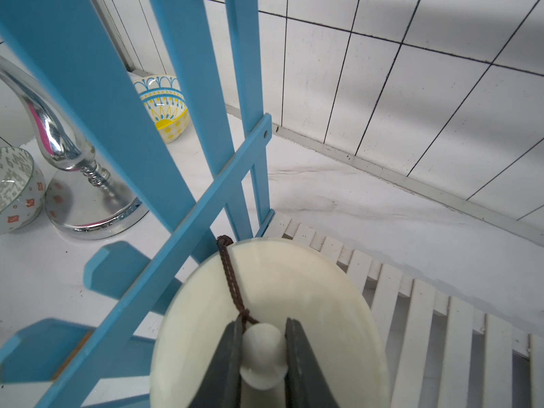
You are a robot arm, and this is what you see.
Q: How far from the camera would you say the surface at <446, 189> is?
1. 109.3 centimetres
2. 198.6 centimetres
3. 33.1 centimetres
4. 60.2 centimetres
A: 3. 33.1 centimetres
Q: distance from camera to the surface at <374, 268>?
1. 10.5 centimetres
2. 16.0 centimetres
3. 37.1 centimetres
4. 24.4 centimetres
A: 4. 24.4 centimetres
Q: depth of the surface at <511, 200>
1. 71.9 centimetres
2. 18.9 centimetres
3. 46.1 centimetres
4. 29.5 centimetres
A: 4. 29.5 centimetres
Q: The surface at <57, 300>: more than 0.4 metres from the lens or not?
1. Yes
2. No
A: 2. No
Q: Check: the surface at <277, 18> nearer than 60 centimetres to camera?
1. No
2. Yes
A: 2. Yes
